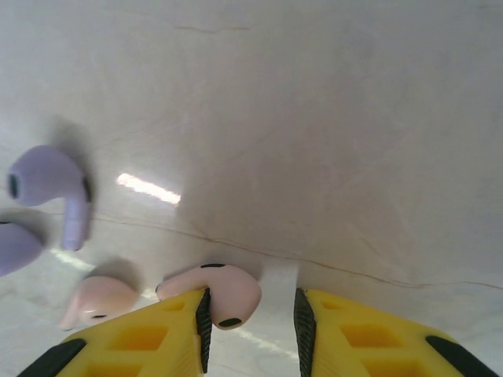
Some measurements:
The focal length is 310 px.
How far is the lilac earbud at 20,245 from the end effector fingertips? 72 mm.
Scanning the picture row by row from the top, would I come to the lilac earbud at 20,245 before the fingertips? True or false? True.
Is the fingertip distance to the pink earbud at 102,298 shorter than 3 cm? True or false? False.
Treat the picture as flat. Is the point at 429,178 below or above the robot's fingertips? Above.
